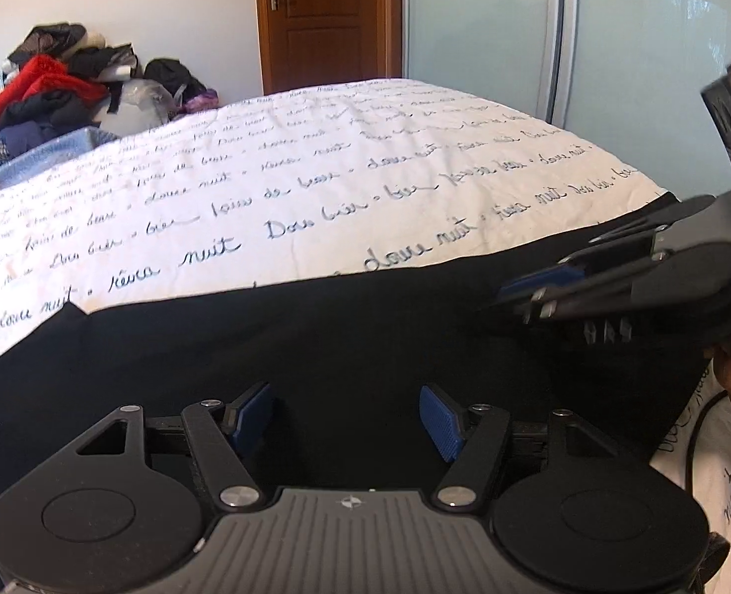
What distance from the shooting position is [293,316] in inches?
6.99

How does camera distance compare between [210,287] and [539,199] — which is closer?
[210,287]

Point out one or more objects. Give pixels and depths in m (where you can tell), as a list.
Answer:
- black cable [692, 446]
- wooden door [325, 24]: 1.872 m

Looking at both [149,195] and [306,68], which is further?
[306,68]

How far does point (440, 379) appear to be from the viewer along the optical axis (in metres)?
0.159

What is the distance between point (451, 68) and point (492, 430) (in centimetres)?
132.4

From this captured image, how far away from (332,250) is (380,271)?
4.1cm

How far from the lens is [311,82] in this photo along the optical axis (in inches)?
82.54

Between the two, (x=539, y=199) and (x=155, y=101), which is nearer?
(x=539, y=199)

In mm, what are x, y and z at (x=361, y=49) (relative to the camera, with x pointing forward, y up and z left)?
(2076, 1655, 12)

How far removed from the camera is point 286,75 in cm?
199.7

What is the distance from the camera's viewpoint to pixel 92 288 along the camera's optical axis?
0.688ft

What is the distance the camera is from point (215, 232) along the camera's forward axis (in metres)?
0.254

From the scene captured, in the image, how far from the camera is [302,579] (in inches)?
1.64

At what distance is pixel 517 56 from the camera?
816mm

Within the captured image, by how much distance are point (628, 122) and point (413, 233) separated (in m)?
0.764

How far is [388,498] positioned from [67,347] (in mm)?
198

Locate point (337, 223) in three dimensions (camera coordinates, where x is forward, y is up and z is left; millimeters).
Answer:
(258, 52, 20)
